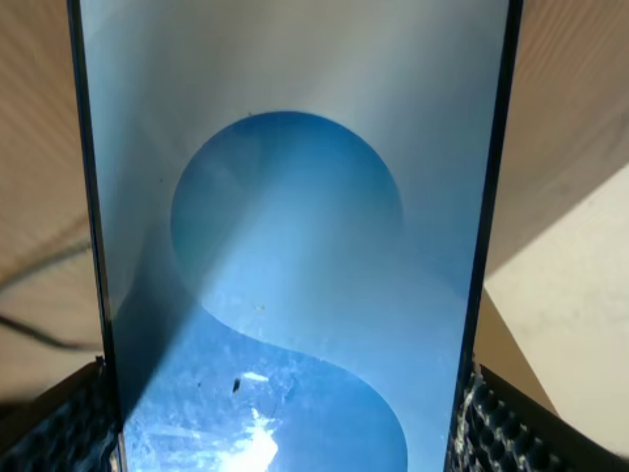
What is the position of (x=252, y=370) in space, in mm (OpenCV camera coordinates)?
(-13, 27, 85)

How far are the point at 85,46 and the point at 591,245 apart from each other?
676 mm

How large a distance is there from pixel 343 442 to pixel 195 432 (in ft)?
0.104

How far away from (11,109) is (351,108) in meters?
0.117

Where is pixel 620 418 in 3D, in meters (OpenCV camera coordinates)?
(0.483, 0.290, 0.698)

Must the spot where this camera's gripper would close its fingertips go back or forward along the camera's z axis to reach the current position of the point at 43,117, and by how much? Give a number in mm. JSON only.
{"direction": "forward", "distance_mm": 40}

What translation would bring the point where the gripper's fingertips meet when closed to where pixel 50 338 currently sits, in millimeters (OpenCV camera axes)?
(-198, 46, 221)

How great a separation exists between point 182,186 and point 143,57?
0.073 feet

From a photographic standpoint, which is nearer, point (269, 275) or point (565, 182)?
point (269, 275)

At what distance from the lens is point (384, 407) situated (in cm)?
8.9

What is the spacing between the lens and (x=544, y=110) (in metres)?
0.276

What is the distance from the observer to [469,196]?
0.077 metres

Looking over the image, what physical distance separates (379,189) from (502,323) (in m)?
0.996

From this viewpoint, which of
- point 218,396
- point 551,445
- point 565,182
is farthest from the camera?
point 565,182

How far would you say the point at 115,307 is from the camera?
8.2 centimetres

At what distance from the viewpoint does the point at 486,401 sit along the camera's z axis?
0.081 metres

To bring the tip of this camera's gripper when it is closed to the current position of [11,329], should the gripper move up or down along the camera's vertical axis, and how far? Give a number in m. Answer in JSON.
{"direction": "down", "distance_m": 0.030}

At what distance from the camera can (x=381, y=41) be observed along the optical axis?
68 millimetres

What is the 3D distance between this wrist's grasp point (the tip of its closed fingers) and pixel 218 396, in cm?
1.5

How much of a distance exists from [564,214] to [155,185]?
25.92 inches

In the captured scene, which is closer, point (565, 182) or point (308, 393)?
point (308, 393)

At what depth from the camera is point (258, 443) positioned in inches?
3.56

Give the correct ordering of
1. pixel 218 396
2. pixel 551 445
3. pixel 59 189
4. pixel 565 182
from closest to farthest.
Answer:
1. pixel 551 445
2. pixel 218 396
3. pixel 59 189
4. pixel 565 182

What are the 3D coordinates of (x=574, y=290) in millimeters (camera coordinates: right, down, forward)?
(400, 84, 677)

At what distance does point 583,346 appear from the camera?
71.2cm

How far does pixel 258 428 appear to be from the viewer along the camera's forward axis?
0.089 m
